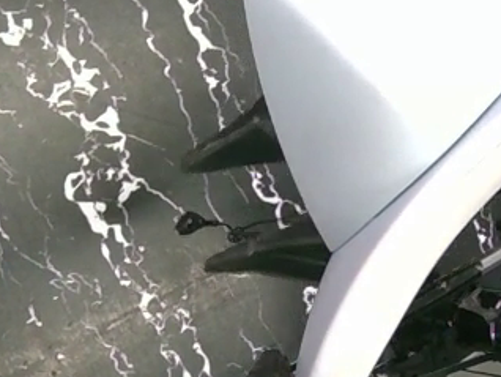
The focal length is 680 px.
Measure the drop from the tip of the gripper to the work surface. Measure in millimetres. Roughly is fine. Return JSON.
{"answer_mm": 392}

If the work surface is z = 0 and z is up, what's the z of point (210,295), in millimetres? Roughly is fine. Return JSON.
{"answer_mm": 0}

